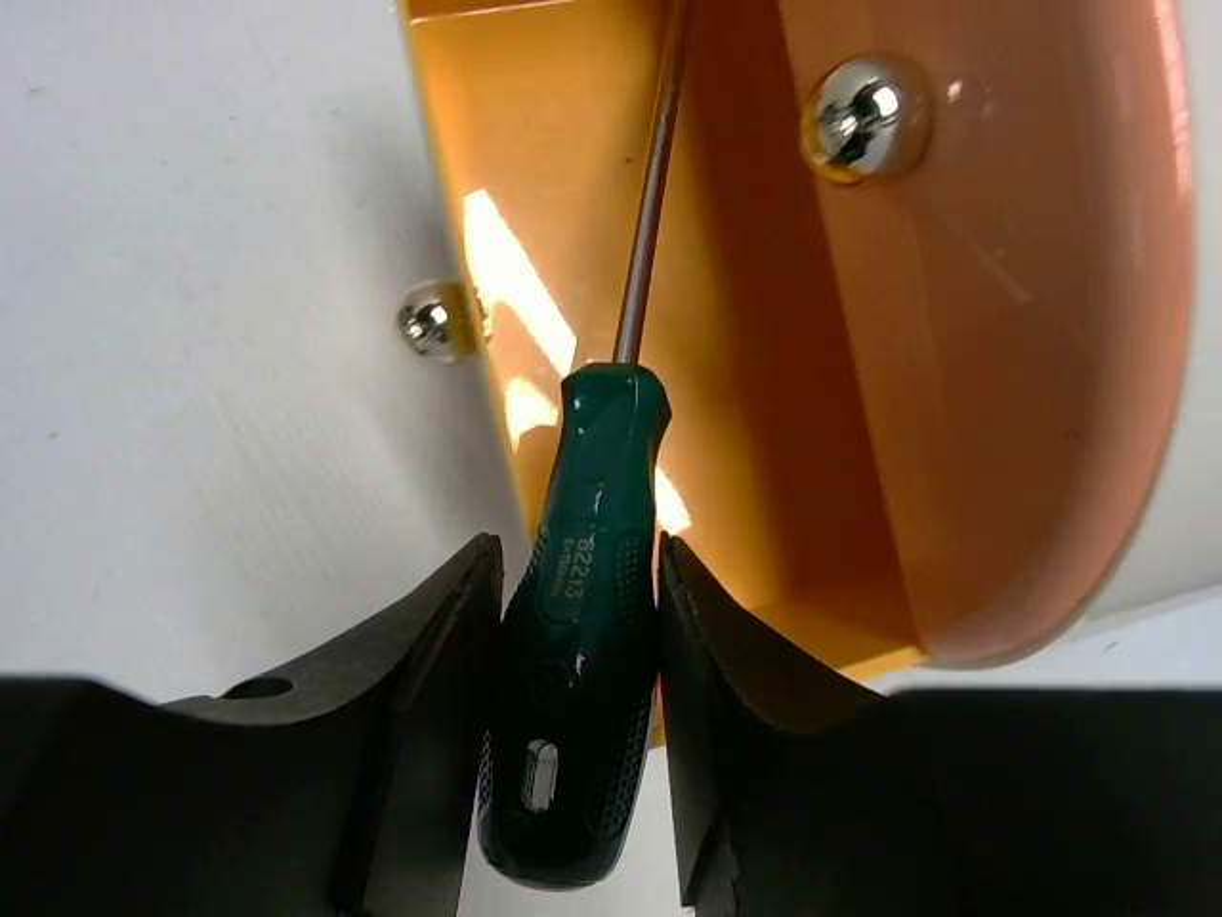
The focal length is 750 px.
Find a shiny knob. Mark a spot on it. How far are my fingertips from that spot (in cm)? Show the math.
Where the fingertips would meet: at (579, 553), depth ≈ 14.9 cm
Shiny knob: at (867, 109), depth ≈ 13.6 cm
Forward = object depth - fingertip depth = 13.6 - 14.9 = -1.3 cm
Right of the fingertips ≈ 5.3 cm
Down from the fingertips ≈ -8.2 cm
Distance = √(forward² + right² + down²) = √((-1.3)² + 5.3² + (-8.2)²) = 9.8 cm
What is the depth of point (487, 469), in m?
0.326
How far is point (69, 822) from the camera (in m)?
0.035
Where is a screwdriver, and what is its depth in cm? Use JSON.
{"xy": [579, 639], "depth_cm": 12.1}
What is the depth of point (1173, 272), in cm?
10.2
